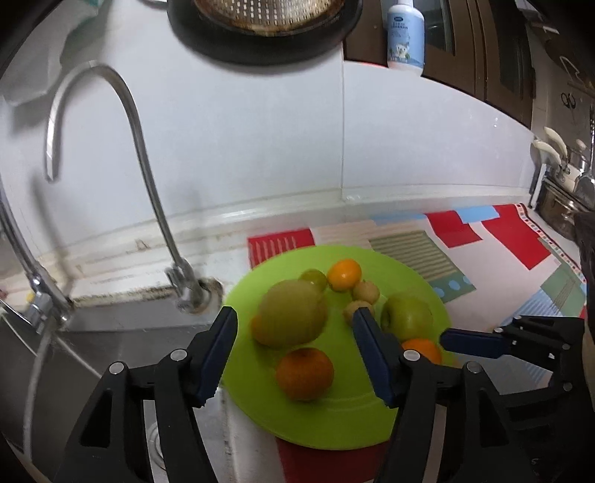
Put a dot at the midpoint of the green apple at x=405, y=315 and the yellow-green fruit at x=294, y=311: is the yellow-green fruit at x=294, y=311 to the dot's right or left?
left
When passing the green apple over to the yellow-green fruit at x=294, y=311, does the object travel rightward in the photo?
no
